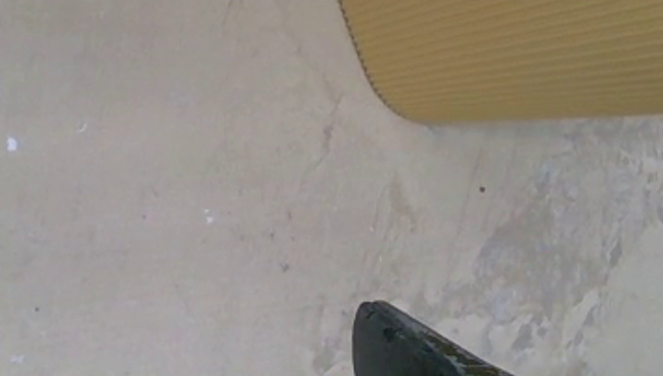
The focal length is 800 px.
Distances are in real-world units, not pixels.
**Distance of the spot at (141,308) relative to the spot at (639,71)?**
9.8in

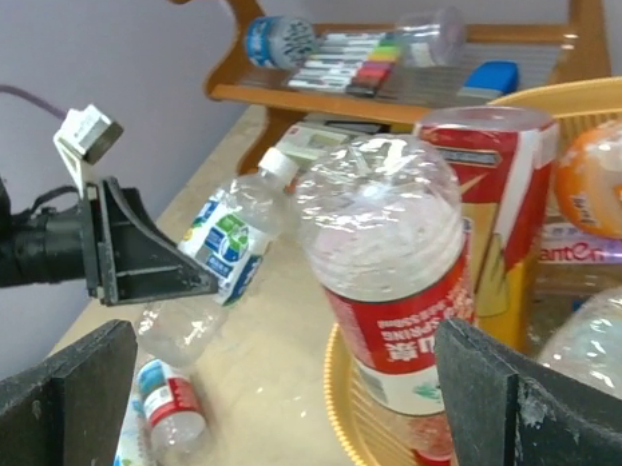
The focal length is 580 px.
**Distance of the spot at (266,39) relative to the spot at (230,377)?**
16.7in

